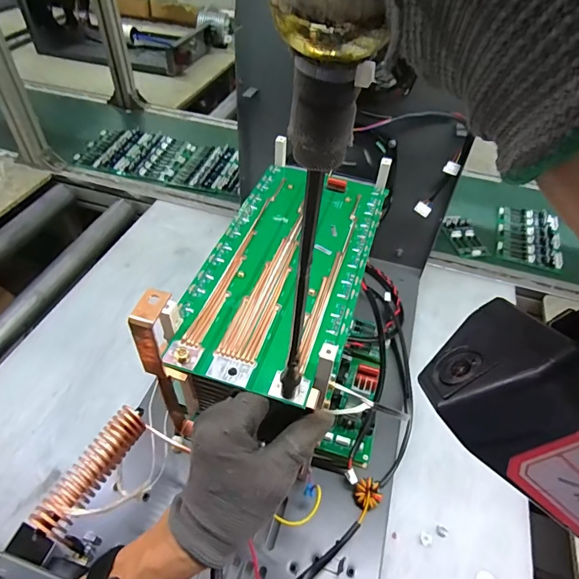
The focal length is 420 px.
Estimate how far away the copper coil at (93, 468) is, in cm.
37.5
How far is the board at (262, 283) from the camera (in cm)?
39.2
